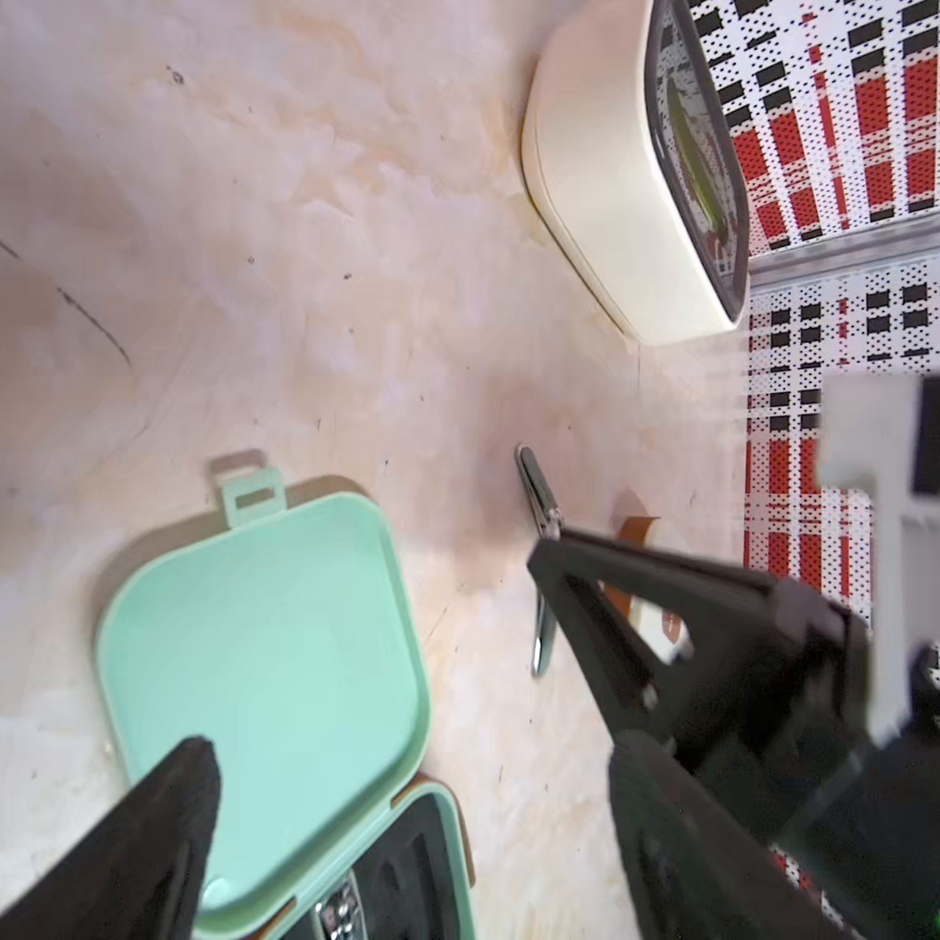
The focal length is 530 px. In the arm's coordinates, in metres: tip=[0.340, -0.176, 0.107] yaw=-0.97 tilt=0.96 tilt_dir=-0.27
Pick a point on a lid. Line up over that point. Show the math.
Lid: at (255, 641)
Going straight down, the gripper lands at: (191, 669)
Offset right in the picture ≈ 0.021 m
Offset up in the picture ≈ 0.005 m
Picture right, in the arm's axes = (cos(yaw), sin(yaw)) = (cos(-0.97), sin(-0.97)) = (0.565, -0.825)
Picture up, in the arm's axes = (-sin(yaw), cos(yaw)) = (0.825, 0.565)
Move = offset right · picture right + offset up · picture up = 0.021 · (0.565, -0.825) + 0.005 · (0.825, 0.565) = (0.016, -0.015) m
New position = tip + move = (0.340, -0.176) + (0.016, -0.015) = (0.356, -0.191) m
Distance to move = √(0.016² + (-0.015)²) = 0.022 m
Lined up before moving (within 0.02 m)? 0.022 ≥ 0.02, so no
